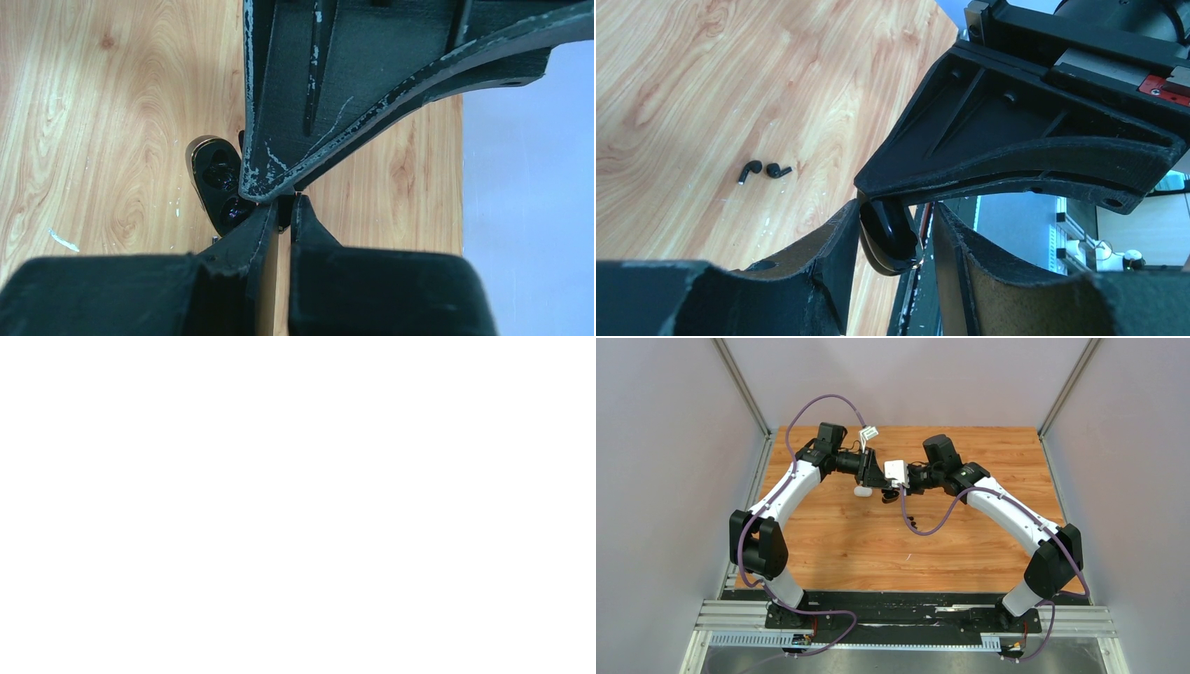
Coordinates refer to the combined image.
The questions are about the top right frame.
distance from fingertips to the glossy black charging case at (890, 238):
16 millimeters
